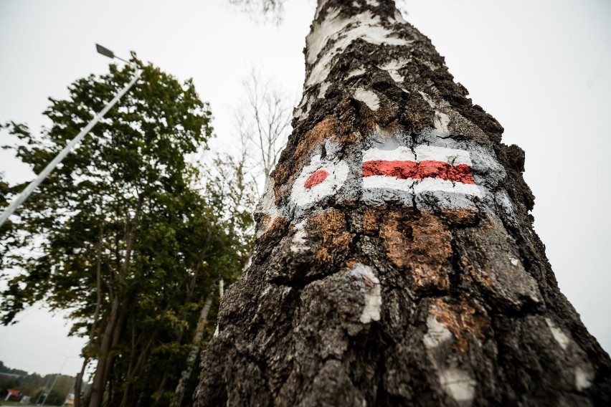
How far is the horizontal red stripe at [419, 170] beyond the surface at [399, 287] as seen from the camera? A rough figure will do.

My estimate is 9 cm.

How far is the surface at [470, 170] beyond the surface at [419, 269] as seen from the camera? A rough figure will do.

My estimate is 7 cm.

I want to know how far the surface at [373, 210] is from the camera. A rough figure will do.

Around 35 cm.

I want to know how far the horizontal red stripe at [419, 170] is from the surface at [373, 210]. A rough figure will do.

approx 9 cm

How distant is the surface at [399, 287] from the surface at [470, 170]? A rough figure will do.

Around 19 cm.

